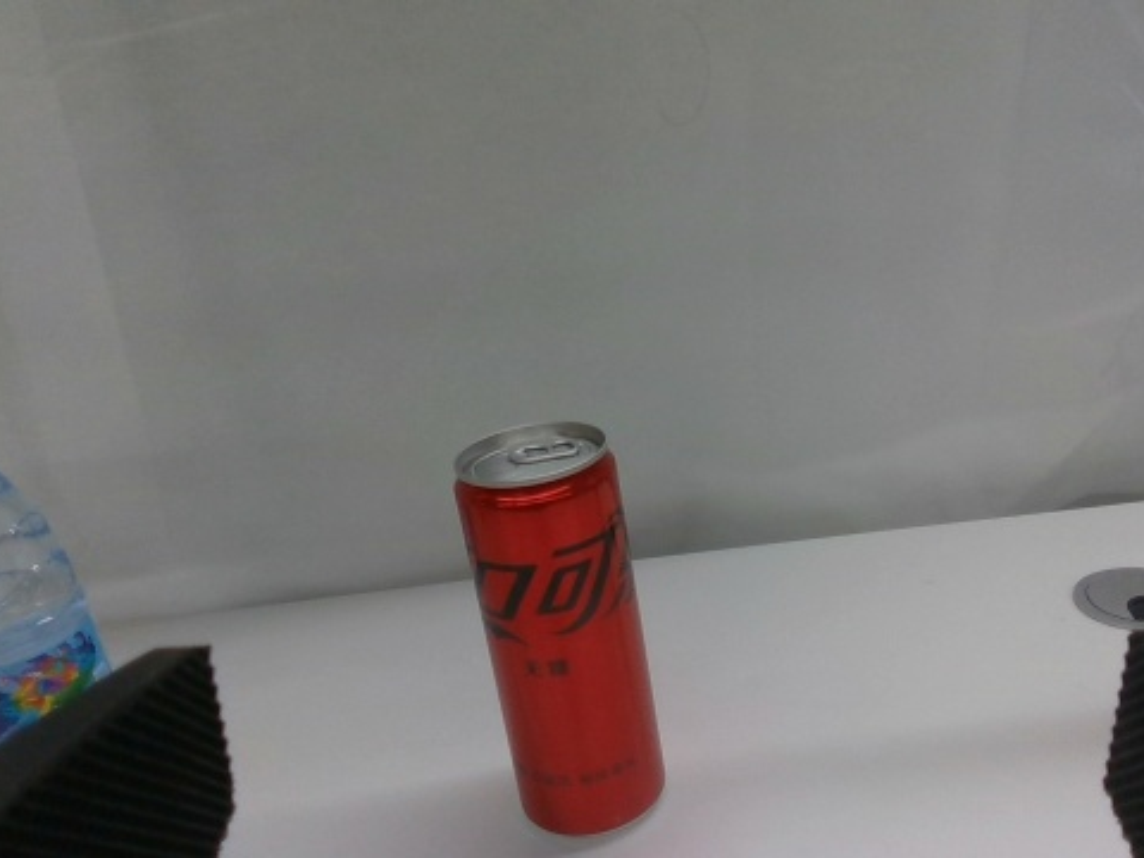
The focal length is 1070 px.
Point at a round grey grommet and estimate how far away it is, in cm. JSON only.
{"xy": [1128, 597], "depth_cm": 49.8}
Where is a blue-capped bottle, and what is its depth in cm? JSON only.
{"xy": [1, 606], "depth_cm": 45.6}
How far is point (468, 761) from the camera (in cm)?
45.2
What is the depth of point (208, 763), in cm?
11.6
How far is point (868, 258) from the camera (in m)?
0.581
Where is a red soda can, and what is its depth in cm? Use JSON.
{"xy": [535, 489], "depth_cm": 34.5}
